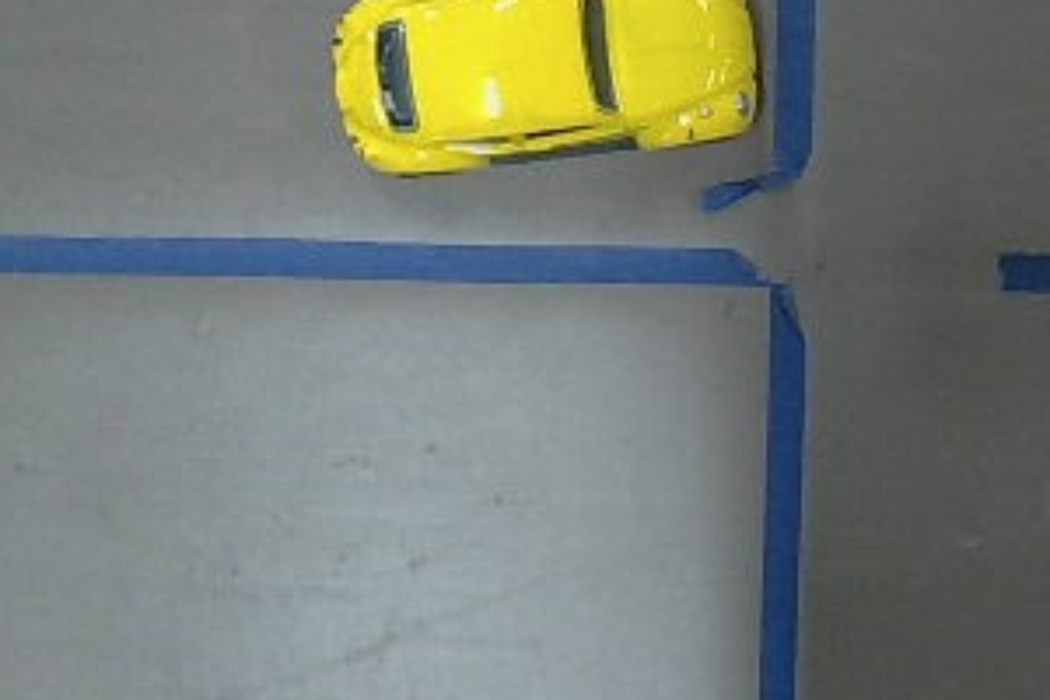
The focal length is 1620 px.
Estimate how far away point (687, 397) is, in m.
0.440
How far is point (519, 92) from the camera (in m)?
0.389
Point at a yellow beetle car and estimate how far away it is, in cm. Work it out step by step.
Location: (638, 54)
Edge pixels: (336, 93), (749, 37)
Apparent span = √((749 − 336)² + (93 − 37)²) = 417 px
Physical span ≈ 10.4 cm
Depth = focal length × physical span ÷ apparent span = 1620 × 10.4 ÷ 417 = 40.4 cm
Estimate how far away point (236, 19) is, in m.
0.423
